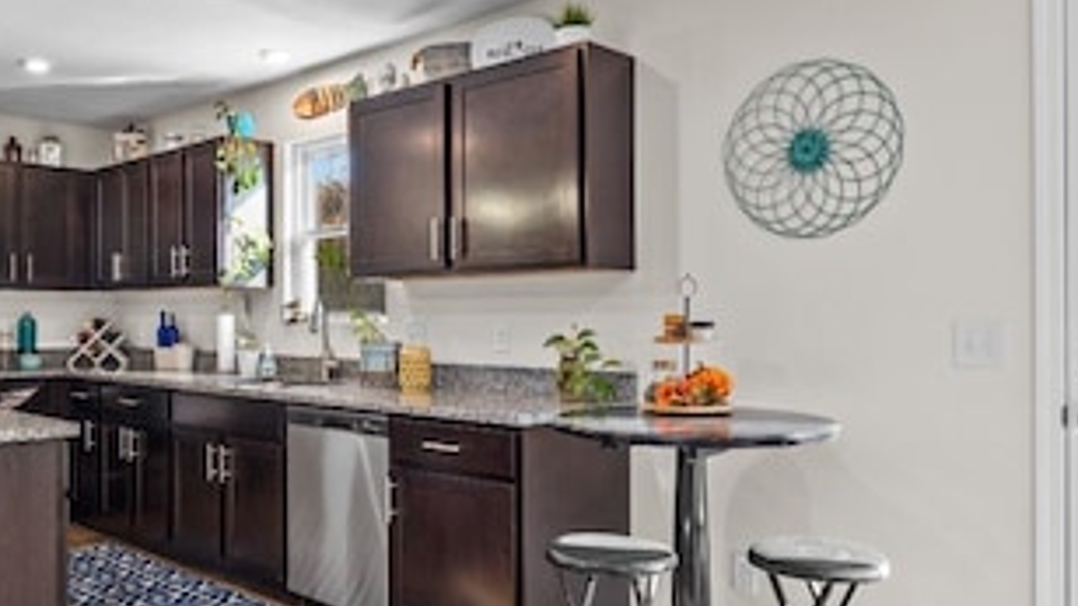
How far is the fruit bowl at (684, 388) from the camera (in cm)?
296.7
